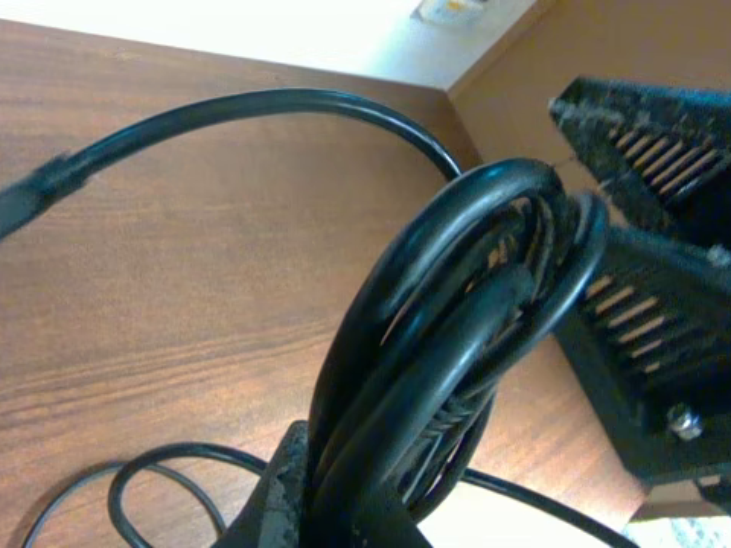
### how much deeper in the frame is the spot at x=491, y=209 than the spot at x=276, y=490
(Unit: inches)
1.0 inches

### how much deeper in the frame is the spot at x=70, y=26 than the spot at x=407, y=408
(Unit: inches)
17.9 inches

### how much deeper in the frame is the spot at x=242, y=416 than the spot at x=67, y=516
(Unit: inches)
4.5 inches

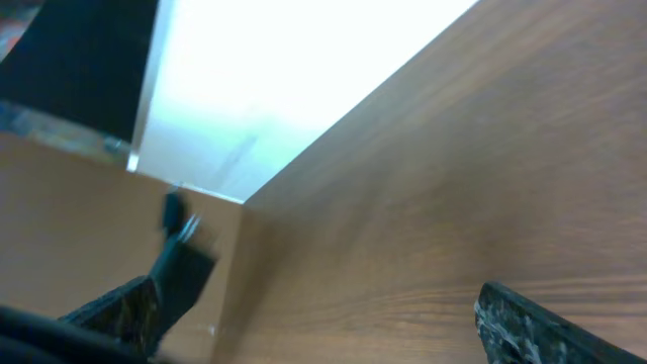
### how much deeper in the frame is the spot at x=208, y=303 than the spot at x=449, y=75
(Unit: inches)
21.1 inches

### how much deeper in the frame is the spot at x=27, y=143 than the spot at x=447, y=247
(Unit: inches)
20.8 inches

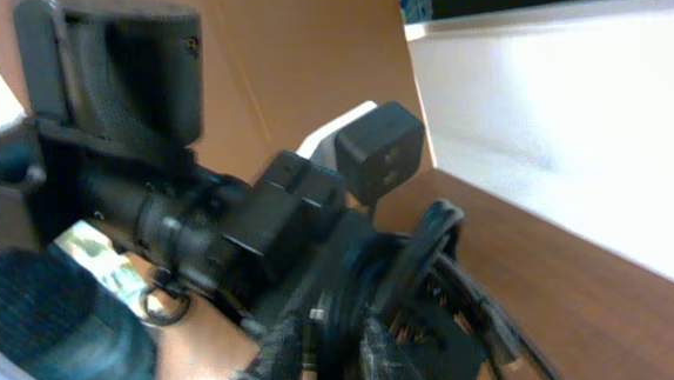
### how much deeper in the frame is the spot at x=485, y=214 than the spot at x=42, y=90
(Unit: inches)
27.2 inches

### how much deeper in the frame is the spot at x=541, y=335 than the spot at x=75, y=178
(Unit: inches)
14.2 inches

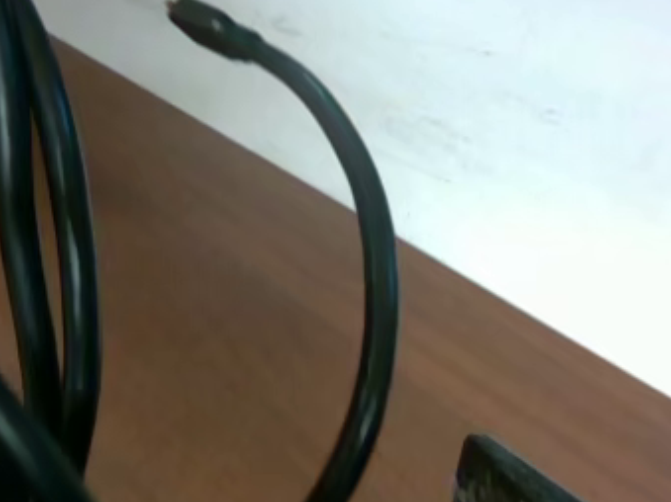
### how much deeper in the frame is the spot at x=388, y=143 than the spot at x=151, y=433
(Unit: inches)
6.5 inches

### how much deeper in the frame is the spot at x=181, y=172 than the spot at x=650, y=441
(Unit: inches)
6.5 inches

